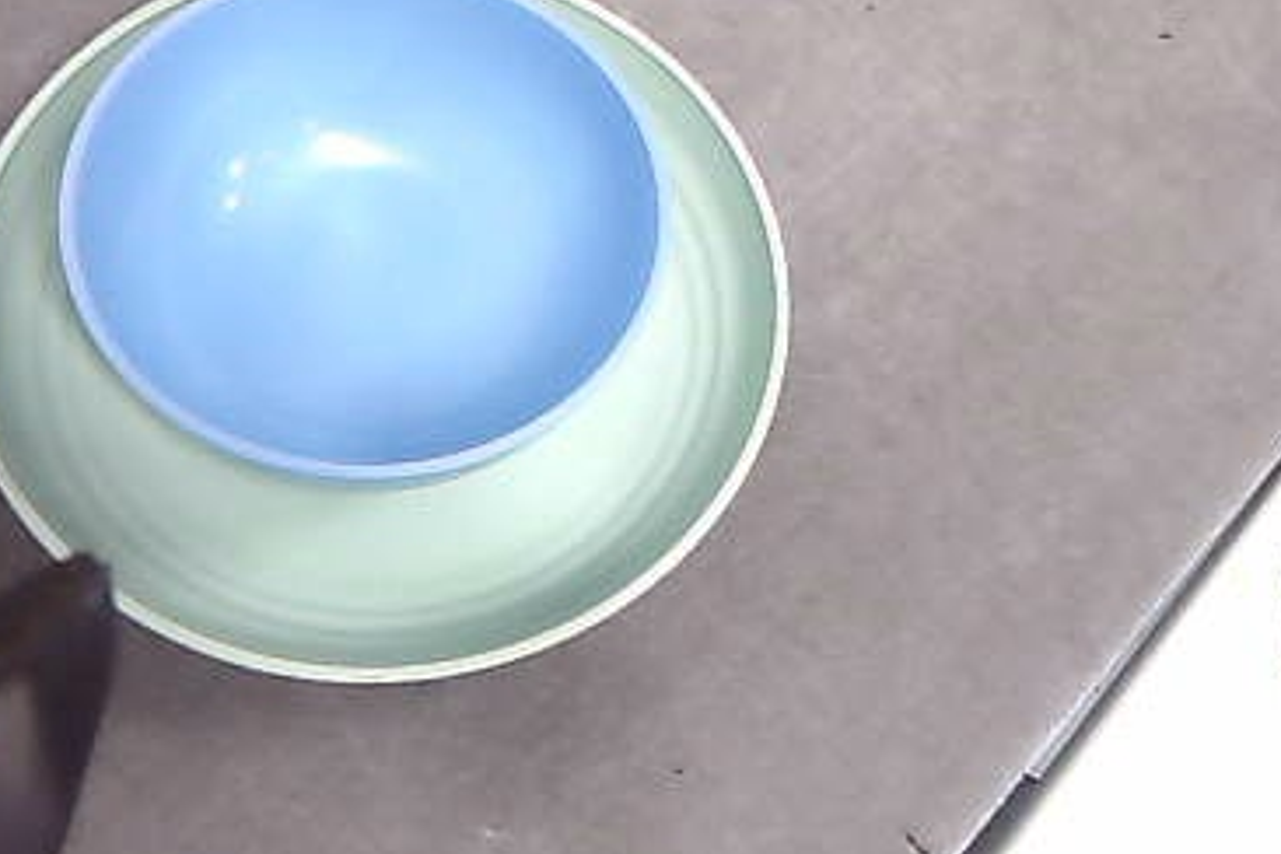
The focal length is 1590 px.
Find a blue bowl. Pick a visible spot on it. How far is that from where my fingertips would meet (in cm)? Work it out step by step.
Where the fingertips would meet: at (721, 590), depth ≈ 12.3 cm
Blue bowl: at (358, 190), depth ≈ 41.1 cm
Forward = object depth − fingertip depth = 41.1 − 12.3 = 28.8 cm
Right of the fingertips ≈ -9.1 cm
Down from the fingertips ≈ -3.4 cm
Straight-line distance = √(forward² + right² + down²) = √(28.8² + (-9.1)² + (-3.4)²) = 30.4 cm
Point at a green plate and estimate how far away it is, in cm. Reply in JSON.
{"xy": [306, 575], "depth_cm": 37.2}
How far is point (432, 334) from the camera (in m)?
0.396
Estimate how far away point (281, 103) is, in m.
0.402
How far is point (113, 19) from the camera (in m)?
0.443
